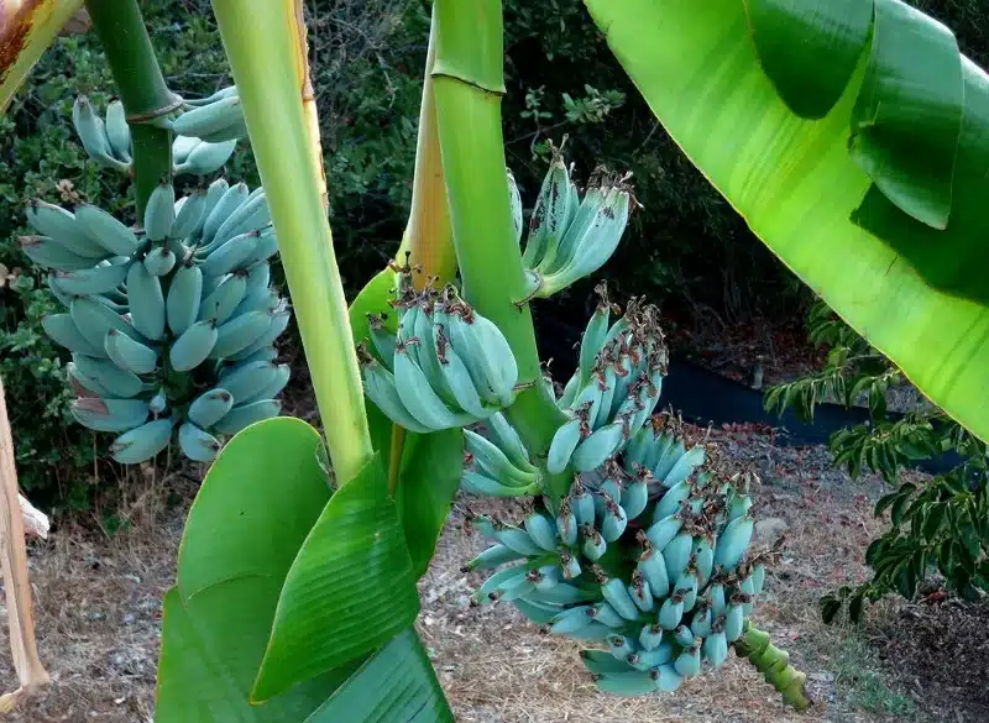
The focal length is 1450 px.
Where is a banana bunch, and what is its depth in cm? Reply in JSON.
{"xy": [634, 565], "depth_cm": 214.5}
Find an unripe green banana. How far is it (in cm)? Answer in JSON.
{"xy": [423, 394], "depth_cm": 196.9}
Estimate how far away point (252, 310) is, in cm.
299.5
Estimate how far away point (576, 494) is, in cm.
206.6
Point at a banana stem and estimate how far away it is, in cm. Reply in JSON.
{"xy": [774, 666], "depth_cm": 219.1}
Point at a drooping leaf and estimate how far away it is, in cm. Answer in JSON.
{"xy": [343, 586], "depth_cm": 192.3}
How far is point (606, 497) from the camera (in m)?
2.079
